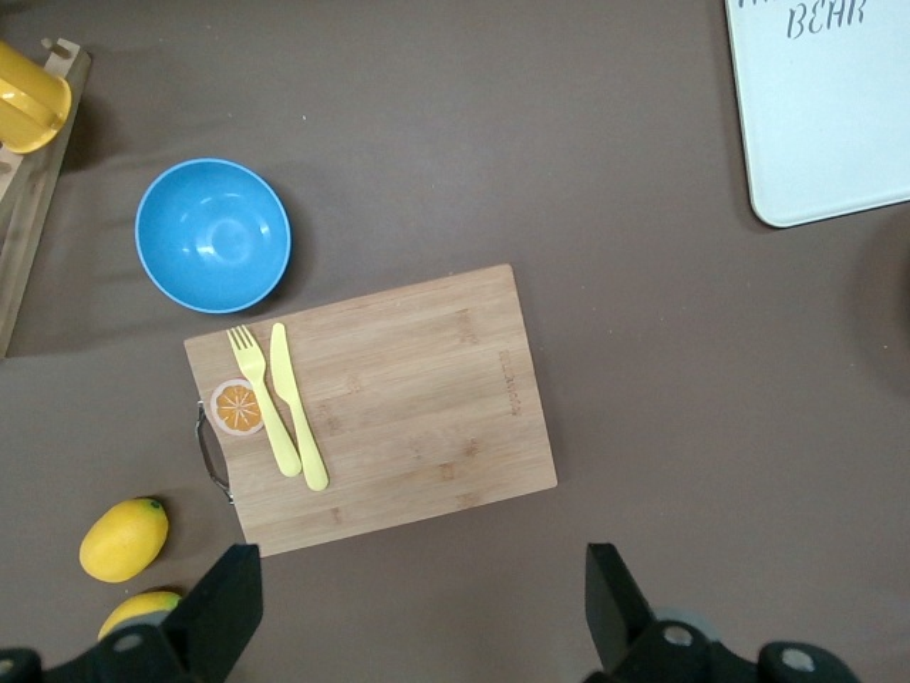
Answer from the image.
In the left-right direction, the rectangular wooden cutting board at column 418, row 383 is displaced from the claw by 0.031 m to the left.
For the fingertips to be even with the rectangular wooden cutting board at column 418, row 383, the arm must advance 0.392 m.
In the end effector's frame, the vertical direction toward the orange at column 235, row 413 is down.
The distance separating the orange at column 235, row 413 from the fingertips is 0.437 m.
